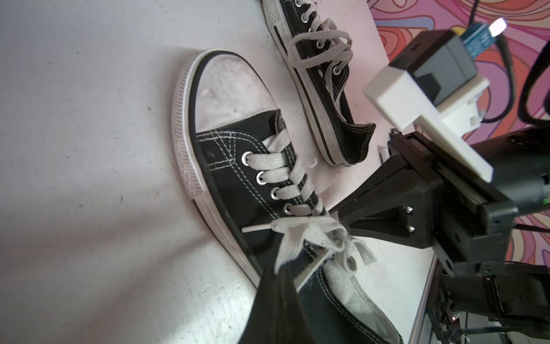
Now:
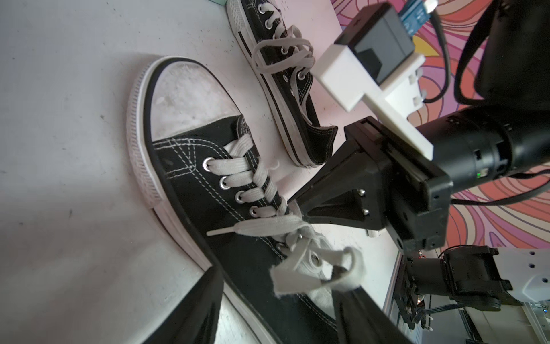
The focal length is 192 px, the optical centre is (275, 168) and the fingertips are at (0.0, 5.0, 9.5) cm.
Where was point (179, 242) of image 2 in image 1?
[216, 234]
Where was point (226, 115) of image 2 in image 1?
[265, 109]
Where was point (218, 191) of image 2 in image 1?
[254, 186]
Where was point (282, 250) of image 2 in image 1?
[314, 250]
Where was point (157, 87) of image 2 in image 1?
[201, 79]
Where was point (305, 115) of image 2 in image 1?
[339, 112]
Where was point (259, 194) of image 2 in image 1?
[295, 192]
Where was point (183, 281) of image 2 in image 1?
[218, 272]
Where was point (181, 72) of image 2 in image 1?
[224, 64]
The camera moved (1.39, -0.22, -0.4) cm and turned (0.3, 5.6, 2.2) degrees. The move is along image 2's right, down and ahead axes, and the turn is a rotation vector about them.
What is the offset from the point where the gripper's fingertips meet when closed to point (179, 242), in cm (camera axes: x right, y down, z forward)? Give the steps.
In image 1: (216, 234)
Lens distortion: small
Without the rotation = (216, 234) rotated by (-0.3, -5.6, -2.2) degrees = (197, 240)
Parallax in x = 197 - 179 = 18 px
Pixels from centre = 197 - 275 = -78 px
Depth = (focal length × move right - pixels from centre × move ahead) / parallax = (192 × 1.39 - (-78) × (-0.4)) / 18 = (266.88 - 31.2) / 18 = 235.68 / 18 = 13.1 cm
Right of the camera ≈ -6.6 cm
Down from the camera ≈ 4.7 cm
From the fingertips = (right, down, depth) - fingertips = (-6.6, 4.7, 13.1) - (0.0, 5.0, 9.5) = (-6.6, -0.3, 3.6) cm
Is that point where the fingertips would close? no
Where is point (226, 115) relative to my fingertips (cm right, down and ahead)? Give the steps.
In image 1: (265, 109)
Lens distortion: small
Without the rotation = (265, 109) rotated by (-0.3, -5.6, -2.2) degrees = (244, 110)
Parallax in x = 244 - 226 = 18 px
Pixels from centre = 244 - 275 = -31 px
Depth = (focal length × move right - pixels from centre × move ahead) / parallax = (192 × 1.39 - (-31) × (-0.4)) / 18 = (266.88 - 12.4) / 18 = 254.48 / 18 = 14.1 cm
Right of the camera ≈ -3.7 cm
Down from the camera ≈ -3.6 cm
From the fingertips = (right, down, depth) - fingertips = (-3.7, -3.6, 14.1) - (0.0, 5.0, 9.5) = (-3.7, -8.6, 4.6) cm
Is that point where the fingertips would close? no
